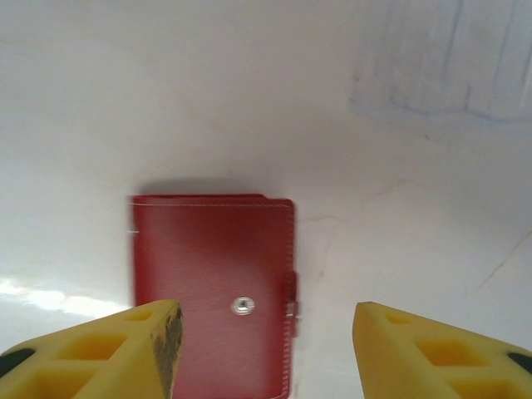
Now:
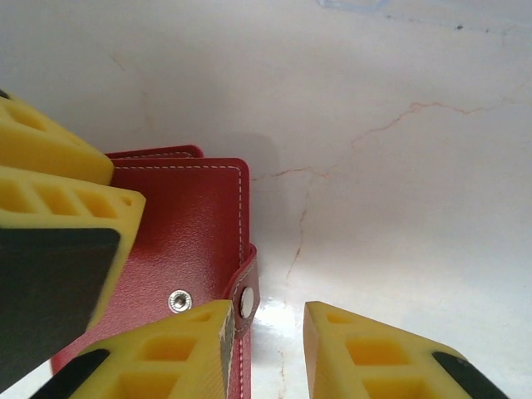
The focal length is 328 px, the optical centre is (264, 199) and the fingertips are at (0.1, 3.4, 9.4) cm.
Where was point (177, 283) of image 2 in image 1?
[242, 291]
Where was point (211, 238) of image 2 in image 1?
[268, 257]
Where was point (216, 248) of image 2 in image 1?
[272, 265]
